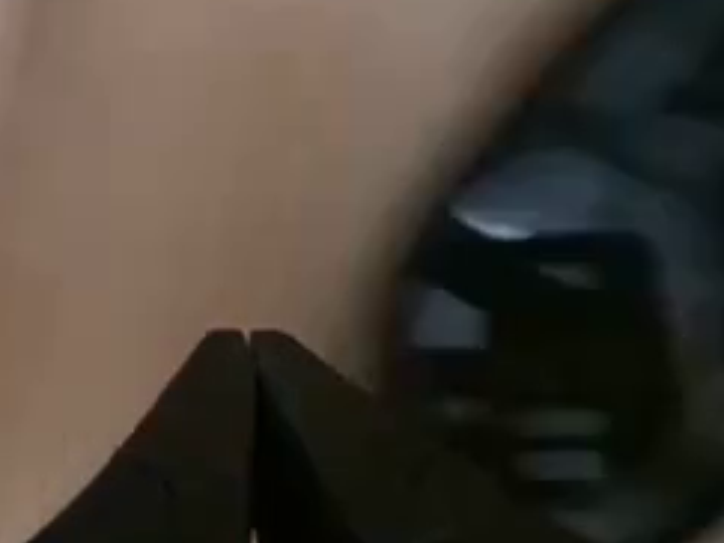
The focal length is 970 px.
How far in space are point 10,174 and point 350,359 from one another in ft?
0.150

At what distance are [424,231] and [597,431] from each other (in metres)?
0.030

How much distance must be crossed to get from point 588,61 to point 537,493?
0.049m

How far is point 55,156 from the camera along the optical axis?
10.9 centimetres

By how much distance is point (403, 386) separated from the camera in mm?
114

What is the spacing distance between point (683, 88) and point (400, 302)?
3.9cm

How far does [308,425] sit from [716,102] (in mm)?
64

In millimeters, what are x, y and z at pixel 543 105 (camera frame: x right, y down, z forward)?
(20, -19, 114)

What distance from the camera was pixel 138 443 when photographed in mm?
75

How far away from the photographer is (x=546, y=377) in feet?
0.382

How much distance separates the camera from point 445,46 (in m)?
0.113

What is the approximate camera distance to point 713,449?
121 millimetres

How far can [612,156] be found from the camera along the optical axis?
0.376 ft

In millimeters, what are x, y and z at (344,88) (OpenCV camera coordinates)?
(-2, -21, 112)

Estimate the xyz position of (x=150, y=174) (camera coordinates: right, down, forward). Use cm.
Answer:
(-2.5, -1.1, 11.1)

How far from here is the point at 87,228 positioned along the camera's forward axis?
0.111 meters

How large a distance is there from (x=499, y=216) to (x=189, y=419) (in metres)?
0.049

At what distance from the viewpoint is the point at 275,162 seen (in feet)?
0.369
